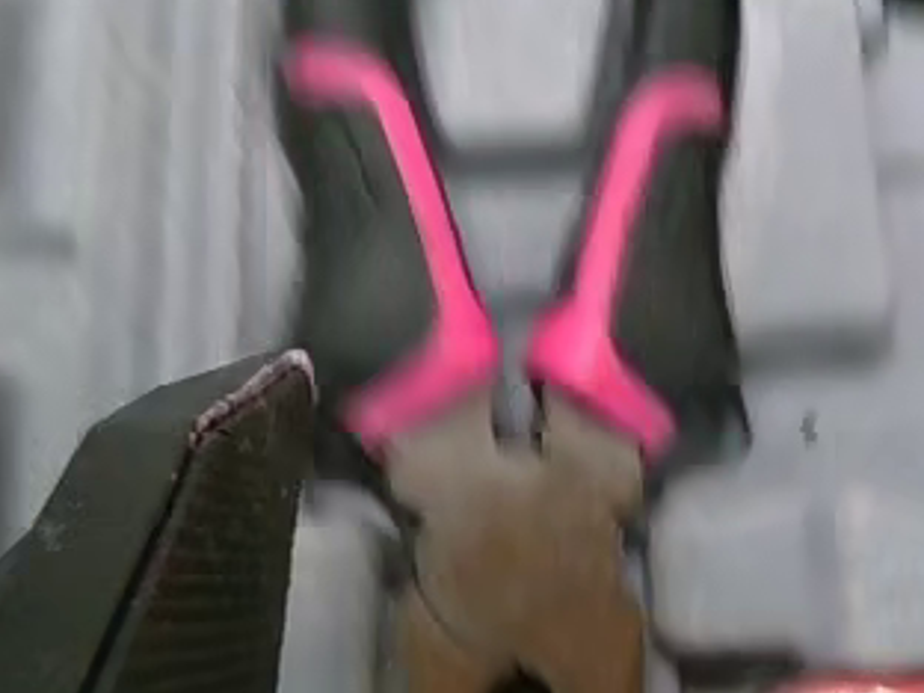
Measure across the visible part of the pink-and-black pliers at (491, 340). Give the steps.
Physical span ≈ 4.8 cm
Endpoints: (298, 339), (733, 342)
Apparent span = sqrt((733 - 298)^2 + (342 - 339)^2) = 435 px
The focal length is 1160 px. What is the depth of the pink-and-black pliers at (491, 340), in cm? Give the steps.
Distance = focal length * physical span / apparent span = 1160 * 4.8 / 435 = 12.8 cm
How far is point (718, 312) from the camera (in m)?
0.13
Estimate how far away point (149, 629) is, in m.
0.06
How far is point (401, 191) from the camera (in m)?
0.13
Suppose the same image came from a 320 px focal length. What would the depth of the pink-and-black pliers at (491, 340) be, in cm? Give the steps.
Distance = focal length * physical span / apparent span = 320 * 4.8 / 435 = 3.5 cm
